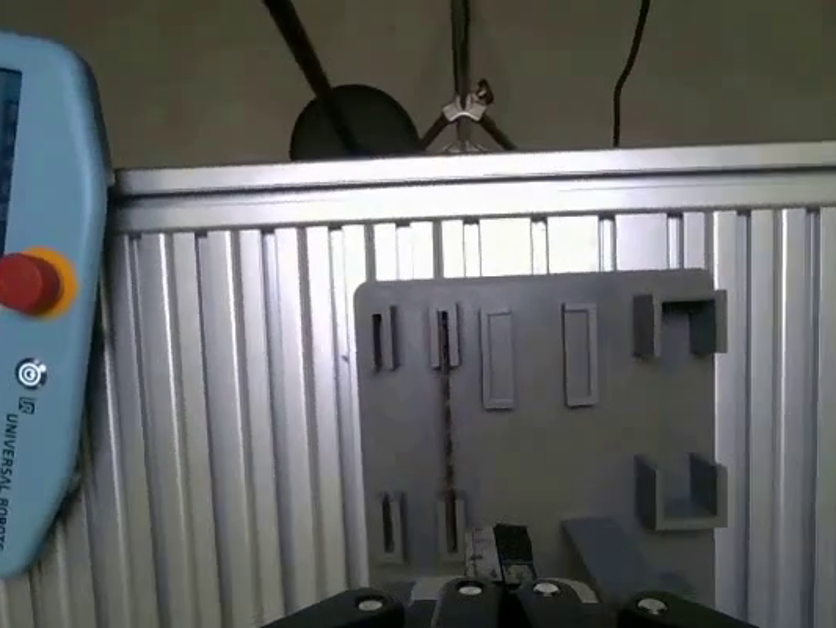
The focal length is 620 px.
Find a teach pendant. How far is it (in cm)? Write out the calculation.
Location: (7, 314)
Endpoints: (26, 36), (26, 565)
Size in pixels = 565 − 36 = 529 px
Physical size ≈ 28.4 cm
Depth = focal length × physical size ÷ size in pixels = 620 × 28.4 ÷ 529 = 33.3 cm
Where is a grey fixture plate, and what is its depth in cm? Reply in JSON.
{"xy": [603, 426], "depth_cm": 36.1}
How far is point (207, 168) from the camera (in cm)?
35.8
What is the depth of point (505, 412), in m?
0.361
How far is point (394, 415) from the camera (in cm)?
36.2
